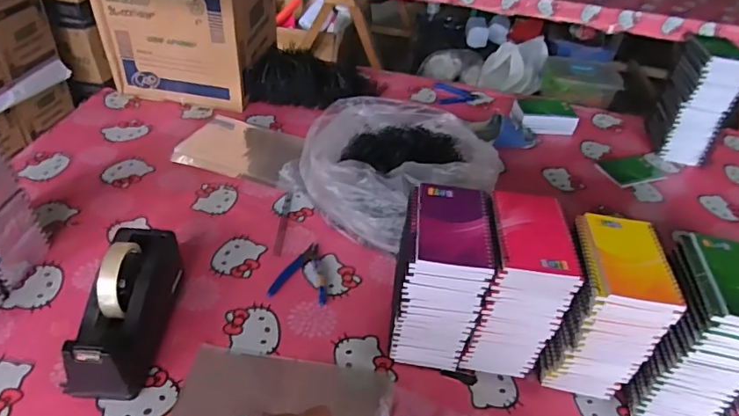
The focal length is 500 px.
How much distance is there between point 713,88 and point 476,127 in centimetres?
48.5

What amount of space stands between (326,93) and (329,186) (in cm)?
47.8

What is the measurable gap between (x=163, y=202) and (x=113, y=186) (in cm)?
11.0

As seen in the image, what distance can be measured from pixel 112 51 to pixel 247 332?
0.76 metres

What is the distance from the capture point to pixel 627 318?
54.3cm

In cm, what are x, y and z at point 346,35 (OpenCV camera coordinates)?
(-11.7, -88.6, 256.7)

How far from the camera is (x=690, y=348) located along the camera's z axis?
0.55 meters

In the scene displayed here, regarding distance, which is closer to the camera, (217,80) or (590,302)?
(590,302)

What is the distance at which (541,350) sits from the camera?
2.088ft

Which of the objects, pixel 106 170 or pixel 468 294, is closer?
pixel 468 294

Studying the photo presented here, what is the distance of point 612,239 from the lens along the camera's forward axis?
59.1 cm

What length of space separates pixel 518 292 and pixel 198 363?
407 millimetres

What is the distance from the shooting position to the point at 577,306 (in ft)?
1.85

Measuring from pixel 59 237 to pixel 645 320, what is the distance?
2.711ft

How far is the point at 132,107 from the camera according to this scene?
111.4 centimetres

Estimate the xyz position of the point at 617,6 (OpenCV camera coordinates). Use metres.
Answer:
(1.043, -0.847, 2.088)

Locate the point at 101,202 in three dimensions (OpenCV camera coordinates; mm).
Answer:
(-457, -9, 854)

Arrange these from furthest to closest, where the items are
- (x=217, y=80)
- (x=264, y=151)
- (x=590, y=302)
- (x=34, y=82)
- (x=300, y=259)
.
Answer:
(x=34, y=82) > (x=264, y=151) > (x=217, y=80) > (x=300, y=259) > (x=590, y=302)

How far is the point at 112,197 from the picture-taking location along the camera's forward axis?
2.850ft

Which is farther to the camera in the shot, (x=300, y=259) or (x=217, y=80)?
(x=217, y=80)

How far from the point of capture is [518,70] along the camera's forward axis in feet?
7.72

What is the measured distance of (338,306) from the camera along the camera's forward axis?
723mm

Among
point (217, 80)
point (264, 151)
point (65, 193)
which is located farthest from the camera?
point (264, 151)
